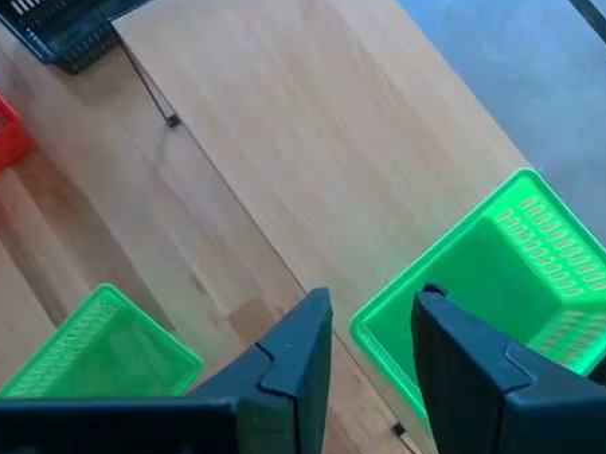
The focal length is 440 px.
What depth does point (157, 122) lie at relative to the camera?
1.557 feet

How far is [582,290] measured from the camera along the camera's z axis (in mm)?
281

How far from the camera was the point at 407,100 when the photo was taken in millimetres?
336

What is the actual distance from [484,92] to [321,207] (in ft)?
4.771

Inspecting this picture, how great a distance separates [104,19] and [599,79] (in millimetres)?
1776

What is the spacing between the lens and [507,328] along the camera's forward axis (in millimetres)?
296

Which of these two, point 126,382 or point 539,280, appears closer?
point 539,280

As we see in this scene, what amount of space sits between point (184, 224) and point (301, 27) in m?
0.224

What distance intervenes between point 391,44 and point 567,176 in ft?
4.681

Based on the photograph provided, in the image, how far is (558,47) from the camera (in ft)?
5.241

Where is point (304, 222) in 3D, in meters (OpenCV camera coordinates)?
(0.002, -0.003, 0.308)

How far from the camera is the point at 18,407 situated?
3.5cm

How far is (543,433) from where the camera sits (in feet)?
0.165

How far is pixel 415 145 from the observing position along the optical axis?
1.075 feet

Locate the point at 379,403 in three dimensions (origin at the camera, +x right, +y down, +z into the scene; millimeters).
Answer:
(77, 176, 427)

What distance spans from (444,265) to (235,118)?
18.3 centimetres

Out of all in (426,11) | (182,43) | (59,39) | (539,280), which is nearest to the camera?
(539,280)

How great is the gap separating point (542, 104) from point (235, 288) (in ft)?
5.033

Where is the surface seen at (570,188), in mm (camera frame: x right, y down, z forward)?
(944, -135, 1468)

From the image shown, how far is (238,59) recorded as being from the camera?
33.3cm

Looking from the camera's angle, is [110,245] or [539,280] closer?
[539,280]

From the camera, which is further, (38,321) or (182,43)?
(38,321)

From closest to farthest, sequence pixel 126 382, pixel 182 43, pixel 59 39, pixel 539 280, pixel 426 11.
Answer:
pixel 539 280 < pixel 182 43 < pixel 126 382 < pixel 59 39 < pixel 426 11
